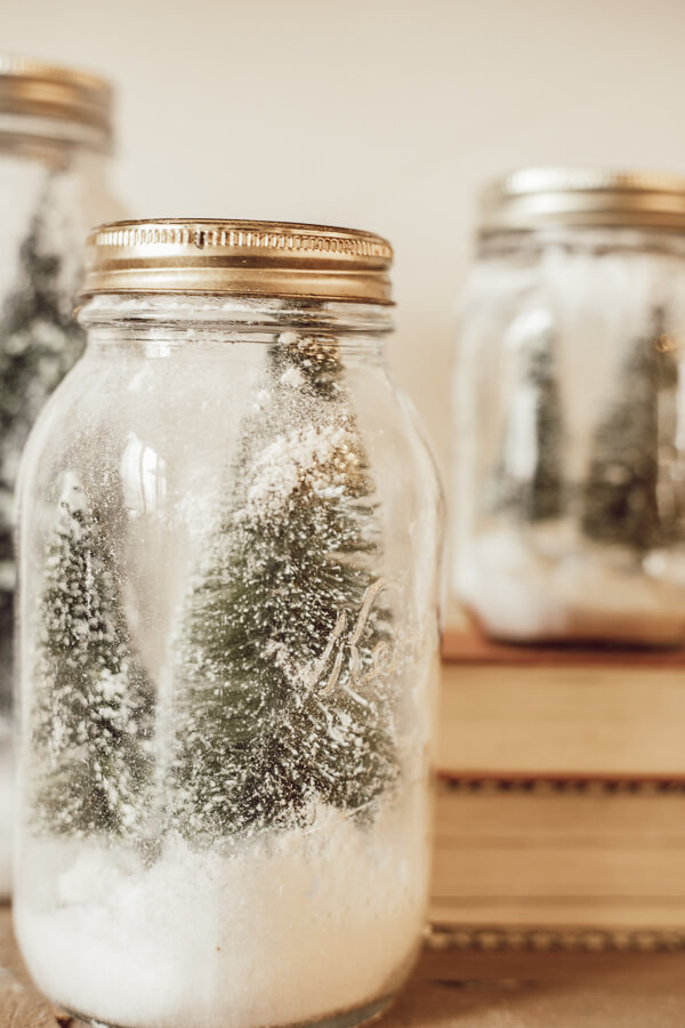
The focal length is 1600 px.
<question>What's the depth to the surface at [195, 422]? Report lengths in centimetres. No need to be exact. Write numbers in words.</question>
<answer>Thirty-eight centimetres.</answer>
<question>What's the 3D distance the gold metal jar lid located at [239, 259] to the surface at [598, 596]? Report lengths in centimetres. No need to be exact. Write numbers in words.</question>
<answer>Nineteen centimetres.</answer>
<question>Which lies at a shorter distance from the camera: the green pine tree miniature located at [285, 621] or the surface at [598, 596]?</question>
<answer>The green pine tree miniature located at [285, 621].</answer>
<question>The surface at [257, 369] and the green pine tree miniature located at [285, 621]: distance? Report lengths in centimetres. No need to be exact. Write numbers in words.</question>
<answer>Six centimetres.</answer>
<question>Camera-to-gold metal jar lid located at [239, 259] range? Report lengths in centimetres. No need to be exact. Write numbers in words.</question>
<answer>Thirty-seven centimetres.</answer>
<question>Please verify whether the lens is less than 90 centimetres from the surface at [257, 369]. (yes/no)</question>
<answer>Yes.</answer>
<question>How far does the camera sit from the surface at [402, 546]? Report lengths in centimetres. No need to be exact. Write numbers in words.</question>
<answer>Forty-one centimetres.</answer>
